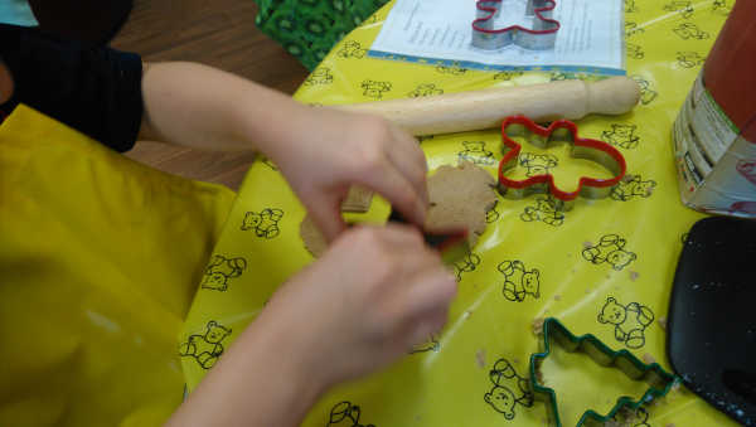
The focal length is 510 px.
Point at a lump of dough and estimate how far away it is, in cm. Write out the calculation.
Location: (444, 209)
Edge pixels: (303, 239), (494, 189)
Size in the image = sqrt((494 - 303)^2 + (239 - 189)^2) = 197 px
Real size ≈ 12.0 cm
Depth = focal length * real size / size in the image = 510 * 12.0 / 197 = 31.1 cm
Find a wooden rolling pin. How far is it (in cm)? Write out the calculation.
Location: (505, 105)
Edge pixels: (337, 107), (639, 95)
Size in the image = sqrt((639 - 337)^2 + (107 - 95)^2) = 302 px
Real size ≈ 19.9 cm
Depth = focal length * real size / size in the image = 510 * 19.9 / 302 = 33.6 cm
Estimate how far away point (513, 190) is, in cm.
30.8
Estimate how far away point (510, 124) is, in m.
0.336
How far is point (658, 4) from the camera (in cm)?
40.3
